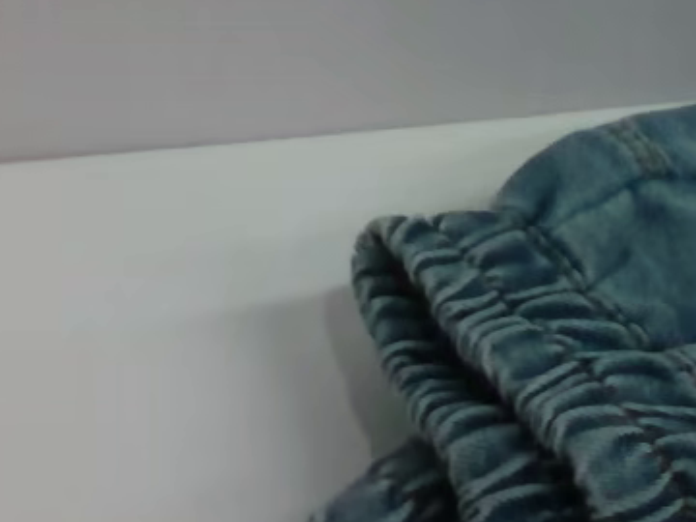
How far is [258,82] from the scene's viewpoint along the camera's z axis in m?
0.321

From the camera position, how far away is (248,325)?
27.2 centimetres

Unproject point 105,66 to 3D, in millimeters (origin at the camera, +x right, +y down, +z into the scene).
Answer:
(-62, -50, 303)

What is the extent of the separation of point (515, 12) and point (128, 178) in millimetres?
118

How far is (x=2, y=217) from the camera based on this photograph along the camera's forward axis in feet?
0.946

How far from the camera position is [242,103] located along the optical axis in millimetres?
324

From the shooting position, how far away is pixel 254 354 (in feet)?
0.874

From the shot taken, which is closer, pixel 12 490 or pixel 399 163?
pixel 12 490

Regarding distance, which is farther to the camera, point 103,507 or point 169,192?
point 169,192

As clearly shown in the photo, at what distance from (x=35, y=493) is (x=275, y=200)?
0.330 ft

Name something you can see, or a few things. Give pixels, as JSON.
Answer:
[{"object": "gathered waistband", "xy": [588, 445]}]

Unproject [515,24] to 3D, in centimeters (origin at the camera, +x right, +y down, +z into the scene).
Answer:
(4.8, -6.8, 33.4)

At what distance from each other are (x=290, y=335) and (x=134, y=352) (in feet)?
0.114

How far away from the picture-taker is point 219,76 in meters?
0.316

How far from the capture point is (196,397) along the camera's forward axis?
25.6 cm

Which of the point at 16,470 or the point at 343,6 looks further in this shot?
the point at 343,6

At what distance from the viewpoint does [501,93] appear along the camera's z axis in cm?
35.1

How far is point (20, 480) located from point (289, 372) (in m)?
0.060
